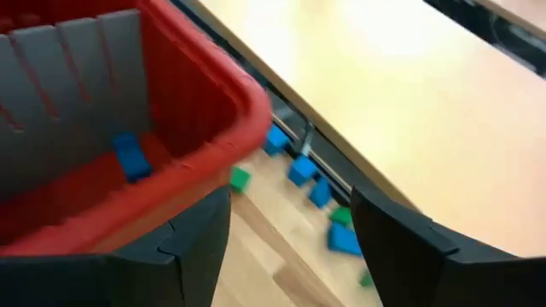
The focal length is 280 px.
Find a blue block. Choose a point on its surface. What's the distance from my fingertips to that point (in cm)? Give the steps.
Where the fingertips would meet: at (299, 201), depth ~ 10.9 cm
Blue block: at (342, 235), depth ~ 36.8 cm
Forward = object depth - fingertip depth = 36.8 - 10.9 = 25.9 cm
Right of the fingertips ~ 8.3 cm
Down from the fingertips ~ 9.0 cm
Distance = sqrt(forward**2 + right**2 + down**2) = sqrt(25.9**2 + 8.3**2 + 9.0**2) = 28.6 cm
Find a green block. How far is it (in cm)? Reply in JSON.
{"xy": [240, 175], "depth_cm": 38.8}
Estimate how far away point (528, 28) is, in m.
1.02
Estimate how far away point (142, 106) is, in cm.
33.6
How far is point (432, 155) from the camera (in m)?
0.47
